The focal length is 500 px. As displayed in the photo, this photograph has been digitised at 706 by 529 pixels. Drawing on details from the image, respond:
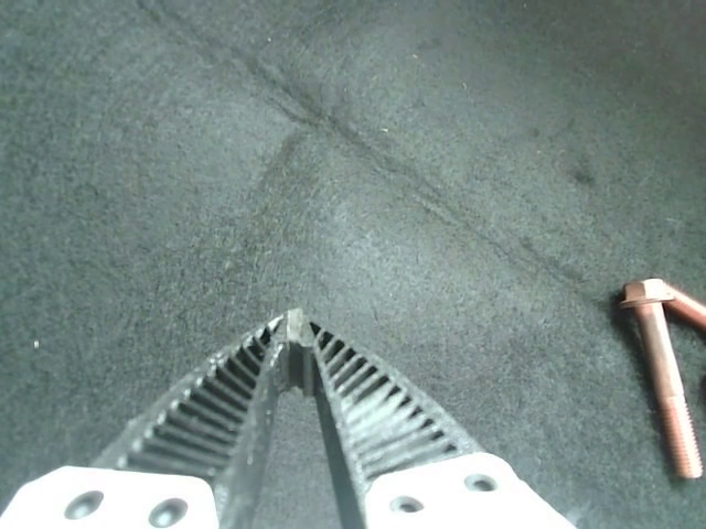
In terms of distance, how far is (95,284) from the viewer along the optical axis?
0.504ft

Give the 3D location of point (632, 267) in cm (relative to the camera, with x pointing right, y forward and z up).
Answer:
(12.1, 21.0, -0.4)

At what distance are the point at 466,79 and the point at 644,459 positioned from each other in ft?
0.55

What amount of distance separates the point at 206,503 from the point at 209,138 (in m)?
0.14

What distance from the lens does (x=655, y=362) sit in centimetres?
18.9

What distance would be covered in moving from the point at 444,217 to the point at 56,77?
0.481 feet

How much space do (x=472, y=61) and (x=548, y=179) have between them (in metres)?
0.06

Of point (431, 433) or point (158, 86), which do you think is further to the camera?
point (158, 86)

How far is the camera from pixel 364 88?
0.671 feet

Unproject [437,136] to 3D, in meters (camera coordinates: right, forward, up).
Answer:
(0.039, 0.206, 0.050)

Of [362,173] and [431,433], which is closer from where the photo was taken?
[431,433]

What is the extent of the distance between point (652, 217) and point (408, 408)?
182 millimetres

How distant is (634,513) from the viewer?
17.5 centimetres

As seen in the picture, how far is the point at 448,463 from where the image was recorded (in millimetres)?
84

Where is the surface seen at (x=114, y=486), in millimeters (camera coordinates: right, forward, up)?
(-34, 74, -34)

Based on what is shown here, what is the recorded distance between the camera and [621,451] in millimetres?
181

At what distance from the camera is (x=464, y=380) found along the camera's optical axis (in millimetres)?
174

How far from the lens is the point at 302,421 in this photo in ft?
0.51

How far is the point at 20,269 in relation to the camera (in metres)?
0.15

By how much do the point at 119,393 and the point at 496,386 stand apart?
12.3 cm

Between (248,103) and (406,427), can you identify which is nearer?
(406,427)
